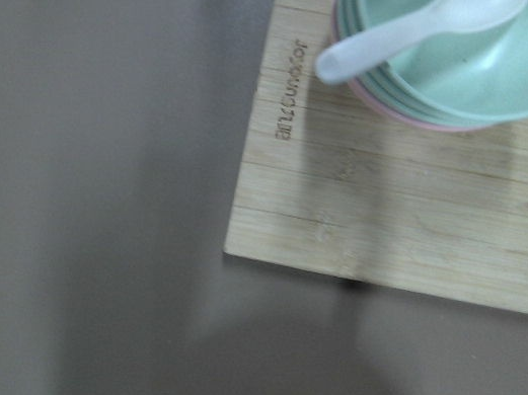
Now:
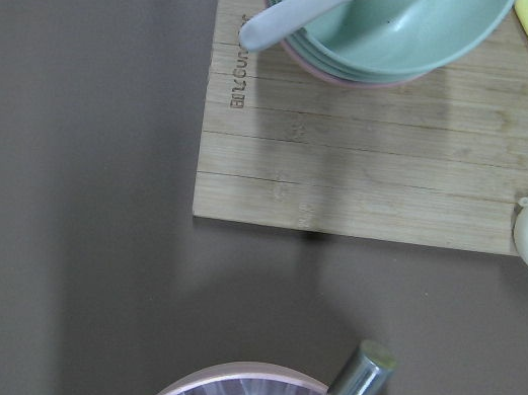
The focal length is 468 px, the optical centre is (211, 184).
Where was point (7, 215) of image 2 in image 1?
[19, 236]
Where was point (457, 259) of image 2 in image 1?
[511, 322]
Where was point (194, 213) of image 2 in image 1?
[225, 250]
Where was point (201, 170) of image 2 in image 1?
[237, 204]
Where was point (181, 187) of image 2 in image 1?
[214, 221]
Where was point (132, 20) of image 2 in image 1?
[173, 35]
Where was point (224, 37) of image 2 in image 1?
[273, 62]
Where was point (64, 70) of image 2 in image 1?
[95, 83]
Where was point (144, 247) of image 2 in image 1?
[168, 284]
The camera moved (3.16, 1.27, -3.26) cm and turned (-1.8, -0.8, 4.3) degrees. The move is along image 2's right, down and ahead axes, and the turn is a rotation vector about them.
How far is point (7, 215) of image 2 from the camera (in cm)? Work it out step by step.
In image 1: (19, 236)
Lens distortion: small
Without the rotation = (19, 236) rotated by (1.8, 0.8, -4.3) degrees = (31, 235)
Parallax in x = 31 - 7 = 24 px
Pixels from centre = 31 - 211 = -180 px
Depth = (focal length * move right - pixels from centre * move ahead) / parallax = (468 * 3.16 - (-180) * (-3.26)) / 24 = (1478.88 - 586.8) / 24 = 892.08 / 24 = 37.2 cm
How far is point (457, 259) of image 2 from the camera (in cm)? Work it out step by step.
In image 1: (511, 322)
Lens distortion: small
Without the rotation = (511, 322) rotated by (1.8, 0.8, -4.3) degrees = (527, 284)
Parallax in x = 527 - 457 = 70 px
Pixels from centre = 527 - 211 = 316 px
Depth = (focal length * move right - pixels from centre * move ahead) / parallax = (468 * 3.16 - 316 * (-3.26)) / 70 = (1478.88 - (-1030.16)) / 70 = 2509.04 / 70 = 35.8 cm
